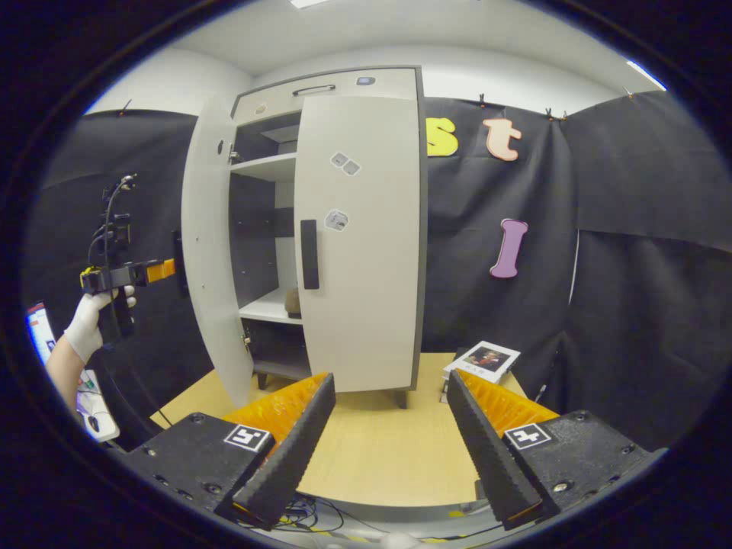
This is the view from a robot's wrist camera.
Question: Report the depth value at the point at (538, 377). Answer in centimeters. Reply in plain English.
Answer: Approximately 104.2 cm.

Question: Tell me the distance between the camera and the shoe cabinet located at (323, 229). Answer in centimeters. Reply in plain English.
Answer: It's 45.8 cm away.

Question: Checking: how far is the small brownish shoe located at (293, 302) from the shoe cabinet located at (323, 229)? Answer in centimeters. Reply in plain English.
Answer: It comes to 24.9 cm.

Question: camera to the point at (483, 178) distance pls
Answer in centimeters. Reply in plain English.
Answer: Around 91.0 cm.

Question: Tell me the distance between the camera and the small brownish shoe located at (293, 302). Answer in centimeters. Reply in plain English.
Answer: It's roughly 59.7 cm from the lens.

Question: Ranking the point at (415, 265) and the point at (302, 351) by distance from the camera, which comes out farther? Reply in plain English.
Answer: It's the point at (302, 351).

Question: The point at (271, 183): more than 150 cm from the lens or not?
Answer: no

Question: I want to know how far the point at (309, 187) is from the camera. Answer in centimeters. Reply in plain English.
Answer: Estimated at 43.2 cm.

